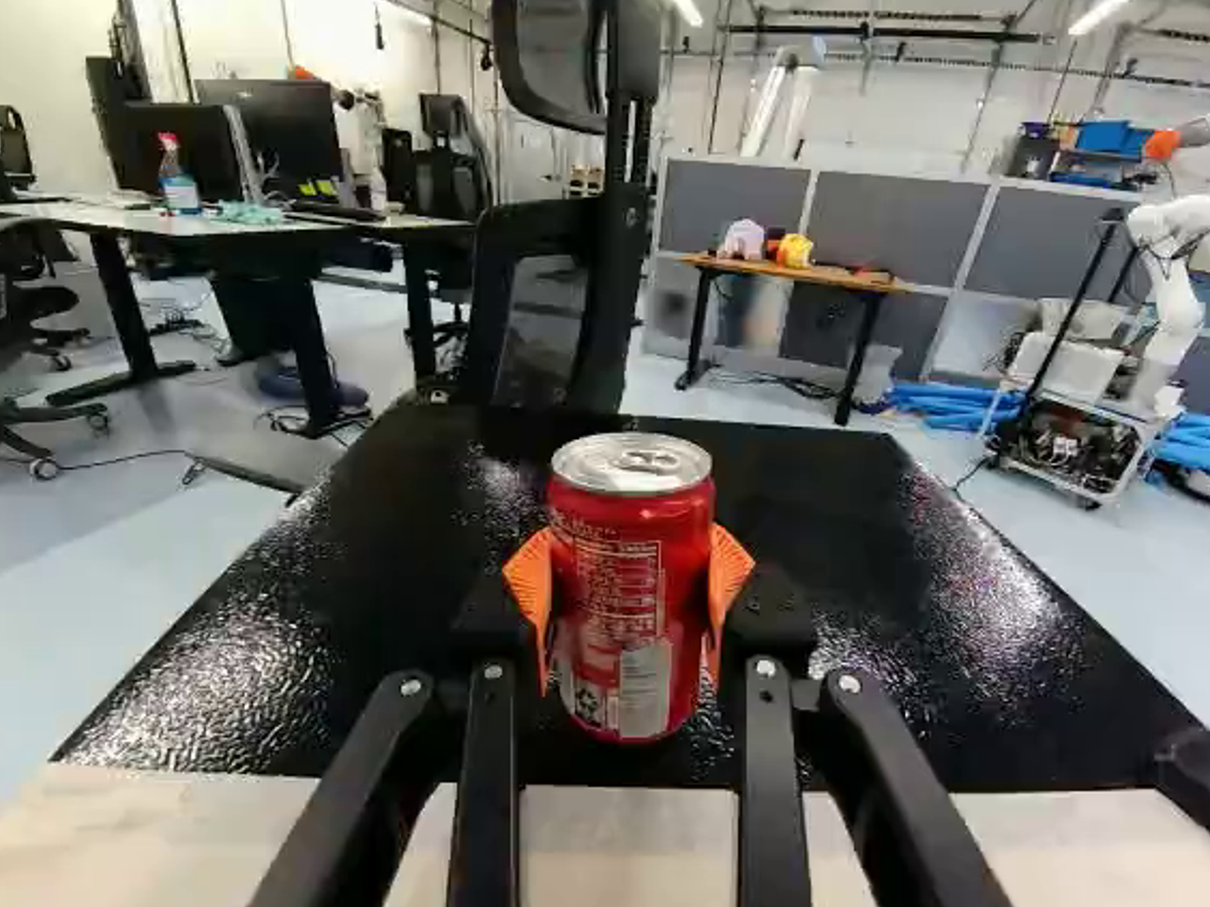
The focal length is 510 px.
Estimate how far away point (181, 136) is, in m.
1.68
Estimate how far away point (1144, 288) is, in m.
2.27
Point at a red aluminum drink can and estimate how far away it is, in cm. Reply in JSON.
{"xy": [631, 494], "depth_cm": 15.8}
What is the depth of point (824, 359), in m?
3.11
